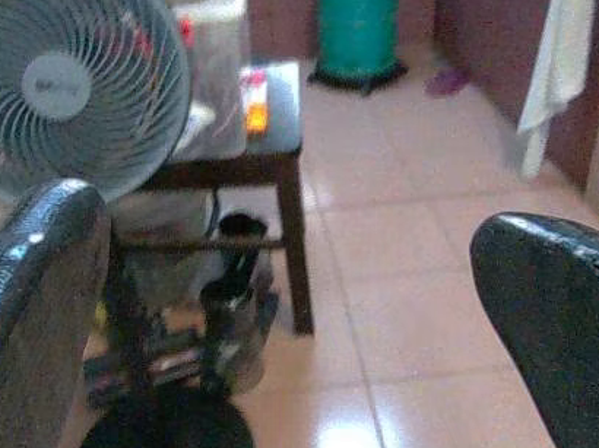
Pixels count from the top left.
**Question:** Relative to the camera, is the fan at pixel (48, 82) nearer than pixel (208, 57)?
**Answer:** yes

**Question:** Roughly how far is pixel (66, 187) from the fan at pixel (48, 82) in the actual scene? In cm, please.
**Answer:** 48.6 cm

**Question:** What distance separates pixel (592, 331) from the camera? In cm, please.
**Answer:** 7.7 cm

